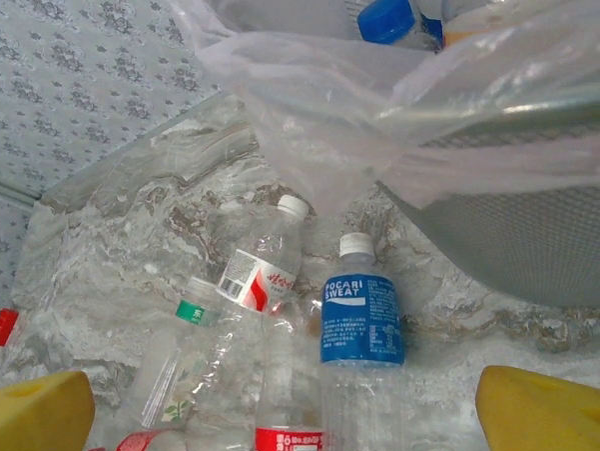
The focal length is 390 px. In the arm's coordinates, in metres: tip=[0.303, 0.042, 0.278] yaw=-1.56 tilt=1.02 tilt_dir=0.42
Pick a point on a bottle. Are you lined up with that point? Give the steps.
Bottle: at (361, 339)
Spot straight below the gripper: (474, 415)
Offset right in the image ≈ -0.059 m
Offset up in the image ≈ 0.055 m
Image right, in the arm's axes = (cos(yaw), sin(yaw)) = (cos(-1.56), sin(-1.56)) = (0.011, -1.000)
Image up, in the arm's axes = (-sin(yaw), cos(yaw)) = (1.000, 0.011)
Move = offset right × image right + offset up × image up = -0.059 × (0.011, -1.000) + 0.055 × (1.000, 0.011) = (0.054, 0.060) m
Goal = tip + move = (0.303, 0.042) + (0.054, 0.060) = (0.357, 0.102) m
Length of the move = √(0.054² + 0.060²) = 0.081 m
Lined up (within 0.02 m)? 0.081 ≥ 0.02, so no
